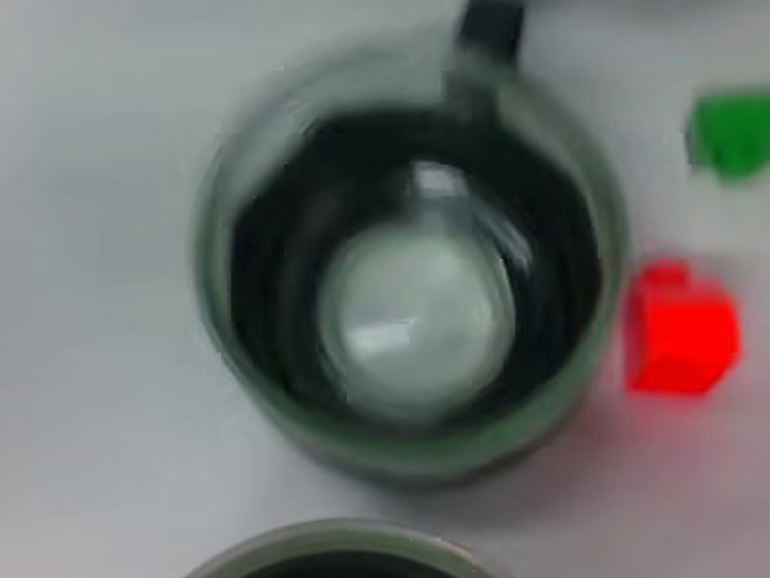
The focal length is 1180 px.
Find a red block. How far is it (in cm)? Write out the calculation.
Location: (682, 341)
Opposite edges: (682, 263), (682, 392)
Span in pixels = 392 − 263 = 129 px
Physical span ≈ 2.5 cm
Depth = focal length × physical span ÷ span in pixels = 1180 × 2.5 ÷ 129 = 22.9 cm
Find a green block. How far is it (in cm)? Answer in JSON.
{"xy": [743, 130], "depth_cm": 23.5}
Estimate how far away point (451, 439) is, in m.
0.196
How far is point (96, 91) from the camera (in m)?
0.277
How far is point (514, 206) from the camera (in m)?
0.234
